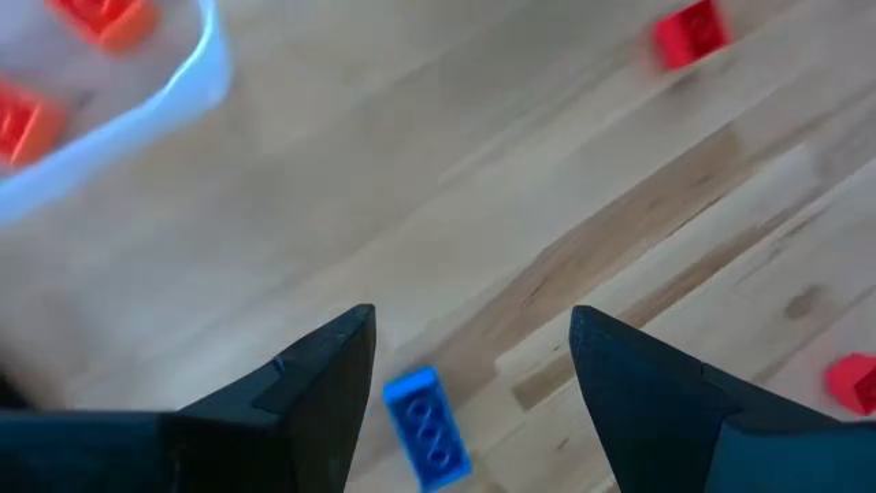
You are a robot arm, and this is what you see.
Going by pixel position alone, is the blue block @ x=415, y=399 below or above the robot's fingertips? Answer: below
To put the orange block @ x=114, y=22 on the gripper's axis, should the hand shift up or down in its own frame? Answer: up
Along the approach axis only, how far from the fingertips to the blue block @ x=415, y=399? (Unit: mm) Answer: 114 mm
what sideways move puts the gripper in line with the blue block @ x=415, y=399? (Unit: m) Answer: 0.025 m to the left
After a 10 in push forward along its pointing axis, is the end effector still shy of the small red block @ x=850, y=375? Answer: no
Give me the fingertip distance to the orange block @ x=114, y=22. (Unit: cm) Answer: 23.0 cm
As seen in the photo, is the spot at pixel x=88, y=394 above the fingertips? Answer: no
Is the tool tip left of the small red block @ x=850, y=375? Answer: yes
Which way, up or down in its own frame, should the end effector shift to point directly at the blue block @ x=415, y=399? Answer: down
